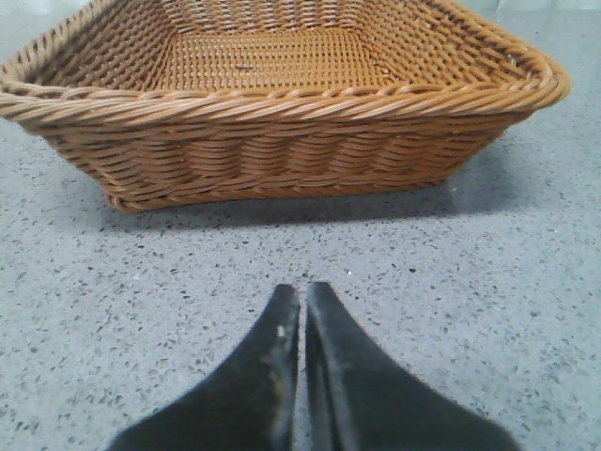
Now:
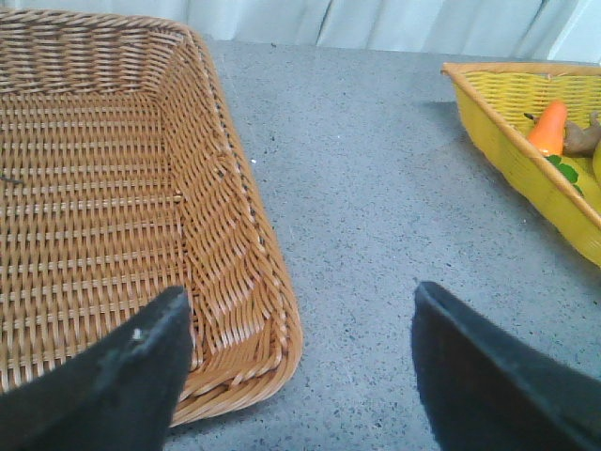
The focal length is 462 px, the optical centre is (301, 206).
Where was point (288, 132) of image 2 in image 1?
hidden
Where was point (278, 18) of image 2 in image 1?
out of view
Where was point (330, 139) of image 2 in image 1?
hidden
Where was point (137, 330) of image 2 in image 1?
on the gripper
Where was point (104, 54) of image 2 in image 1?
out of view
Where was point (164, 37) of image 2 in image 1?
out of view
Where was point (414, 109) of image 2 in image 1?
out of view
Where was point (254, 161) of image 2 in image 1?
hidden
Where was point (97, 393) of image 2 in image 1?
on the gripper
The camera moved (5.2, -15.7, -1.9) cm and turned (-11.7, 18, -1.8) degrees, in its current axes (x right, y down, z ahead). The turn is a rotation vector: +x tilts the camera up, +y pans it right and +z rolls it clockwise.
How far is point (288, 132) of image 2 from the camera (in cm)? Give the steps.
Same point in image 1: hidden, so can't triangulate
Estimated depth ≈ 45.3 cm
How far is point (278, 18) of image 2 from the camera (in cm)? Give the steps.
Same point in image 1: out of view, so can't triangulate
Estimated depth ≈ 54.9 cm
